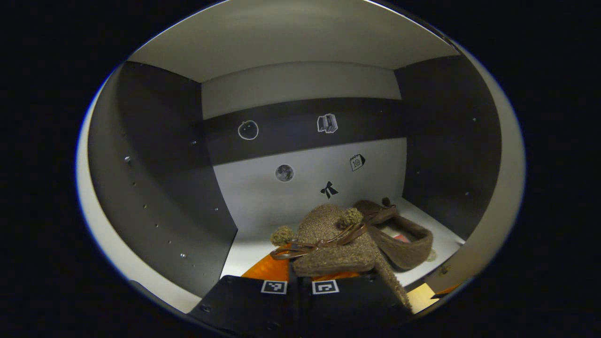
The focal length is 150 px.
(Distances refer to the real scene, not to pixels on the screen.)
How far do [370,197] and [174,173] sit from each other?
441 millimetres

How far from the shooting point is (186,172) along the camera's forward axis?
203 millimetres

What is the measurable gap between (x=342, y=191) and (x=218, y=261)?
335 mm

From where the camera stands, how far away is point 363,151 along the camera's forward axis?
1.075 ft

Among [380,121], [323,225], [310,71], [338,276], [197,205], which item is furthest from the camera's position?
[380,121]

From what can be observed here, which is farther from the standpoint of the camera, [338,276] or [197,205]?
[197,205]

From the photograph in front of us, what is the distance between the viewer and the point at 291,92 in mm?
271

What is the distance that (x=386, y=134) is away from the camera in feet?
1.045

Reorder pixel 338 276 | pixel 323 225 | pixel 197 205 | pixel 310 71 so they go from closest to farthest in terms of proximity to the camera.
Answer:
pixel 338 276, pixel 323 225, pixel 197 205, pixel 310 71

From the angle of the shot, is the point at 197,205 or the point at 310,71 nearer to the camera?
the point at 197,205

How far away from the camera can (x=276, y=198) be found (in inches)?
13.59

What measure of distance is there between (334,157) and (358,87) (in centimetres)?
19.9

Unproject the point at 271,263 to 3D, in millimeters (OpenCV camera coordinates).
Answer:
(-22, 78, 92)

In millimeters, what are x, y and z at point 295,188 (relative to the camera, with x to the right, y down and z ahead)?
(-12, 42, 341)

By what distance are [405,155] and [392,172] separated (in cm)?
6.7

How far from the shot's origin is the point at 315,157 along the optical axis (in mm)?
321

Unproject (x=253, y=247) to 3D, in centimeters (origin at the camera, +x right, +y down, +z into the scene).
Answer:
(-11.1, 20.0, 29.9)

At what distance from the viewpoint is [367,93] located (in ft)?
0.923

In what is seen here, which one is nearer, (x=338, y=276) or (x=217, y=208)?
(x=338, y=276)

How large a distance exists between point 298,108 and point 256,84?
4.42 inches

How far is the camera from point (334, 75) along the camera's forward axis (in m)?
0.263

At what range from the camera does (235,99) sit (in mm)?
263

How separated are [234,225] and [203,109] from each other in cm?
33.8
